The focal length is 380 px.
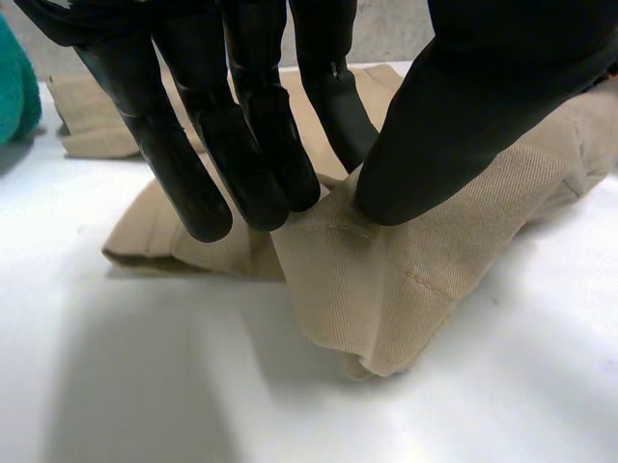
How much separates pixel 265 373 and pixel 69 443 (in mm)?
122

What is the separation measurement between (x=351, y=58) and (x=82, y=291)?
73.7 centimetres

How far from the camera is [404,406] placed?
9.73 inches

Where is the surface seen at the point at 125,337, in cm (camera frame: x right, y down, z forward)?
(-13.5, 7.5, 27.5)

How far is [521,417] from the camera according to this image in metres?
0.245

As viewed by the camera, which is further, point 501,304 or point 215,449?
point 501,304

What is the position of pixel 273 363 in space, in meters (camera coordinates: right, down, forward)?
(-0.025, 0.090, 0.266)

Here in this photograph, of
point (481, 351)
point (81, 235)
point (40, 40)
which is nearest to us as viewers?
point (481, 351)

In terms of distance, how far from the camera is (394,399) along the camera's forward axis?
0.250 meters

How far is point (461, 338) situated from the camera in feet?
0.930

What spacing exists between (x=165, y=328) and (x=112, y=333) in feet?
0.123

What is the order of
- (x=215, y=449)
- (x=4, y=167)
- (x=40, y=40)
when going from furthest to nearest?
(x=40, y=40)
(x=4, y=167)
(x=215, y=449)

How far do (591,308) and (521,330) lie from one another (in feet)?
0.222

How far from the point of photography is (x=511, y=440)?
0.770 ft

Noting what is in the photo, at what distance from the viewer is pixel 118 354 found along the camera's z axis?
0.265m

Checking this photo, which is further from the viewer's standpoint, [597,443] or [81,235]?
[81,235]

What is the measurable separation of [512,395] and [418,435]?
73mm

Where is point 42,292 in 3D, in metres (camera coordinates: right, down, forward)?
(-0.209, 0.046, 0.295)

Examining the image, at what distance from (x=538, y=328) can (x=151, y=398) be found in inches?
11.24

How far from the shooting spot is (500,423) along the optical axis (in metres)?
0.241

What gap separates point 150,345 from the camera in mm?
271

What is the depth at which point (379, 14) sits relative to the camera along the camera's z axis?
2.673 feet

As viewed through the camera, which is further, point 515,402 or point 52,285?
point 52,285
